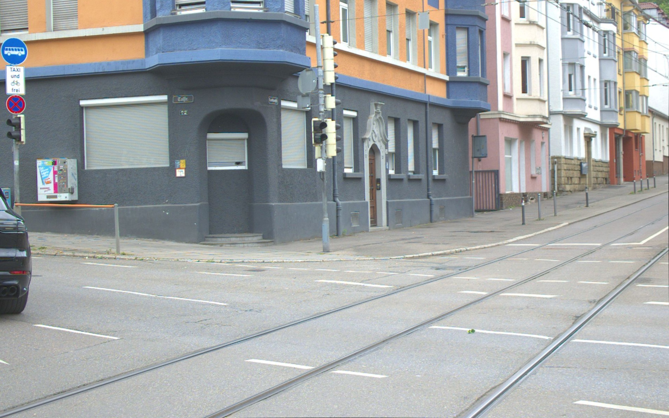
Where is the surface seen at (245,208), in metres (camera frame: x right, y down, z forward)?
(-2.12, 0.08, 29.25)

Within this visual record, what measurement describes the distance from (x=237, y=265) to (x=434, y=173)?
1843cm

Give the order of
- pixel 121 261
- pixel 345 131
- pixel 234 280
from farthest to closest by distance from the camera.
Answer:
pixel 345 131 → pixel 121 261 → pixel 234 280

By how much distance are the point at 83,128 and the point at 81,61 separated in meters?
1.64

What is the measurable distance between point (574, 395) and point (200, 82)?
20.2 metres

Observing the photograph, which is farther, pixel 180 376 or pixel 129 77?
pixel 129 77

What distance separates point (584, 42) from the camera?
2500 inches

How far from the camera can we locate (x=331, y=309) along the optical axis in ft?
49.4

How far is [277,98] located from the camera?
28.9m

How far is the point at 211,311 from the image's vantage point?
14.3 metres

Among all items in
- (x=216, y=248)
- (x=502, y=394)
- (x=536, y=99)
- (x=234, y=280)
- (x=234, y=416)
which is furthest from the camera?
(x=536, y=99)

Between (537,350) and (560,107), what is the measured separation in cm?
5326

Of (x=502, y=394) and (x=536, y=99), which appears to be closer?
(x=502, y=394)

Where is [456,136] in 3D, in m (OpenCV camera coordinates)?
(4.48, -2.44, 43.03)

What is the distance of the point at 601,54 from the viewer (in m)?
72.0

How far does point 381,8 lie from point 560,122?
25.1m

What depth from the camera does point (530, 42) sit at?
5360cm

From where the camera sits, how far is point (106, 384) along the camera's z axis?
9.63 meters

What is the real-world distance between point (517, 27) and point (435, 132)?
43.5 ft

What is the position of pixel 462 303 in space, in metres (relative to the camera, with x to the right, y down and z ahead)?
(1.69, 1.27, 15.44)

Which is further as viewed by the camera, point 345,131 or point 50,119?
point 345,131

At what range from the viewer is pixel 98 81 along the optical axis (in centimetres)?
2940

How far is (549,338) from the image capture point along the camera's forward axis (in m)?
12.1
